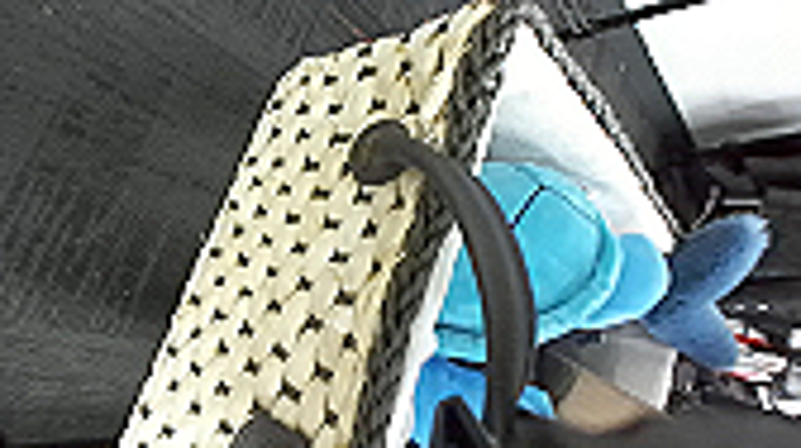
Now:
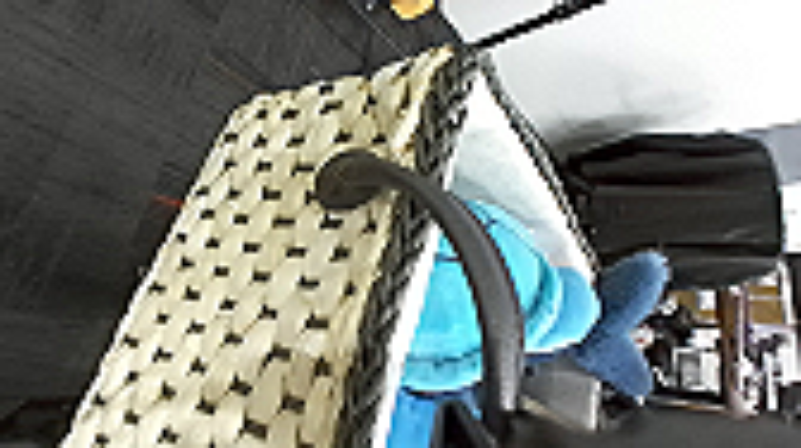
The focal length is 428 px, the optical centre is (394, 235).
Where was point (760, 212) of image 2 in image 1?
out of view
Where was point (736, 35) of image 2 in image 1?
out of view
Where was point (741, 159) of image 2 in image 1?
out of view
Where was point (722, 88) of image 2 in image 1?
out of view
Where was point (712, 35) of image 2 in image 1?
out of view
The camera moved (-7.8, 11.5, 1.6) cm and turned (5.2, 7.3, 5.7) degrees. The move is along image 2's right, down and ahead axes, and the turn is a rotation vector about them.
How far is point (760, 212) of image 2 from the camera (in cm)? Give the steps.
In image 1: out of view, so can't triangulate
Estimated depth ~ 119.5 cm
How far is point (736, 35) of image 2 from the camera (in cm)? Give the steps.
In image 1: out of view, so can't triangulate
Estimated depth ~ 126.8 cm
